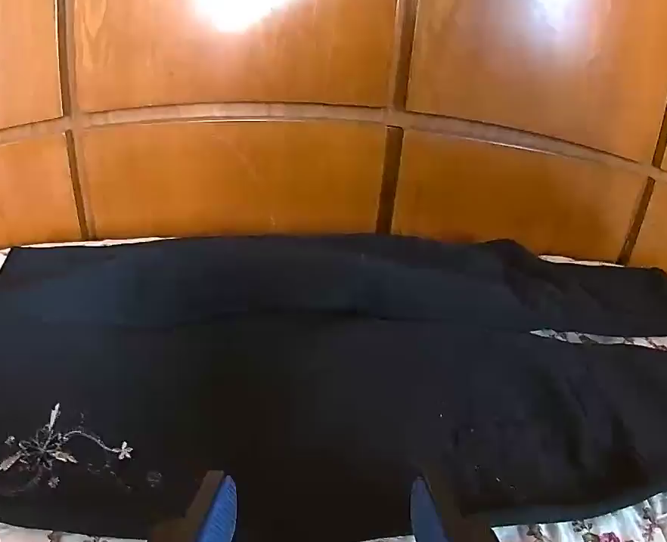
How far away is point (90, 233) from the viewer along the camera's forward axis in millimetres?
543

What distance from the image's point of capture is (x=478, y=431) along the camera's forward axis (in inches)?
11.17

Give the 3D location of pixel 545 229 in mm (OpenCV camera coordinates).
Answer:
(281, -64, 576)

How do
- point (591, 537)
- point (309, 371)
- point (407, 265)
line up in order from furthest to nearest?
point (407, 265) > point (309, 371) > point (591, 537)

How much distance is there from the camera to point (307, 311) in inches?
14.83

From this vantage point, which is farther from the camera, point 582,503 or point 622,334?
point 622,334

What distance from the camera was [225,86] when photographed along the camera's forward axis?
0.475 meters

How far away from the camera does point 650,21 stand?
425 millimetres

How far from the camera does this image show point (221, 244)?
0.403 meters

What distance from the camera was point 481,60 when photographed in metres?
0.473

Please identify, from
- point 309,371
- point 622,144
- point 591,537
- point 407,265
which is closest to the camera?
point 591,537

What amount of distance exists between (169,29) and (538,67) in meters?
0.411

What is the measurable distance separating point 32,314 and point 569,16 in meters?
0.643

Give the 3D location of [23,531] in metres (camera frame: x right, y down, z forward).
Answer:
(-0.188, 0.147, 0.200)

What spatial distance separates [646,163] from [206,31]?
574mm

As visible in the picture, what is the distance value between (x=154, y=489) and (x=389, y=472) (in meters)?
0.140

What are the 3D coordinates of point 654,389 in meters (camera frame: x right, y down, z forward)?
(0.278, 0.089, 0.323)

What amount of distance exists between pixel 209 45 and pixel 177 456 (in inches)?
16.18

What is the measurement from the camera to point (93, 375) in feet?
1.003

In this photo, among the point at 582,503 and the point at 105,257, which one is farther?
the point at 105,257

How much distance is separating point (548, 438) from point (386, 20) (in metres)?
0.431

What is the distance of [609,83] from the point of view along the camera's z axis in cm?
47.8
